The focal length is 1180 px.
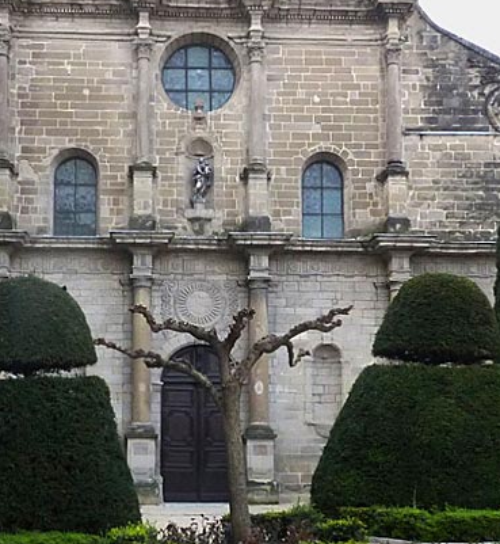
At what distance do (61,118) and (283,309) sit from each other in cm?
523

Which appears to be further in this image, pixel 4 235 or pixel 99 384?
pixel 4 235

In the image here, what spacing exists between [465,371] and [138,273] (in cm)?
743

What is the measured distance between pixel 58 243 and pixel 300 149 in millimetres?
4623

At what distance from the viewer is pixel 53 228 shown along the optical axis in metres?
20.7

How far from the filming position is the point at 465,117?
2143 cm

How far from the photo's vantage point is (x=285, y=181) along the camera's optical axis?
2105cm

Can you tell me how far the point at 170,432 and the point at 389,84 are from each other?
7.30 m

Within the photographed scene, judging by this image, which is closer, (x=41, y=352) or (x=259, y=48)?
(x=41, y=352)

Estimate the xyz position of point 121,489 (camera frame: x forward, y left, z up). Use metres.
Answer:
(13.19, 1.44, -2.43)

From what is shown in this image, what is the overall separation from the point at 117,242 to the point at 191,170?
208 cm

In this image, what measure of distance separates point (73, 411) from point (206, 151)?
8.76 meters

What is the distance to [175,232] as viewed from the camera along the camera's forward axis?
67.7ft

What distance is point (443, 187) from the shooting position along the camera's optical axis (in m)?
21.2

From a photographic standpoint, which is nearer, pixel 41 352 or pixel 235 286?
pixel 41 352

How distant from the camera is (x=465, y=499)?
13.4 m

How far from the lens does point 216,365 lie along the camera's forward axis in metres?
20.7

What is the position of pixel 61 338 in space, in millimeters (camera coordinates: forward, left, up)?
(13839, 2221, -782)

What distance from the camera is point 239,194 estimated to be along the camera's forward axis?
68.5 feet

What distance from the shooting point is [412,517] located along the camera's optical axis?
42.6 ft

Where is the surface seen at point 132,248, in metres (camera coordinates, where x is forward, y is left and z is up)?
(20.06, 2.02, 0.39)
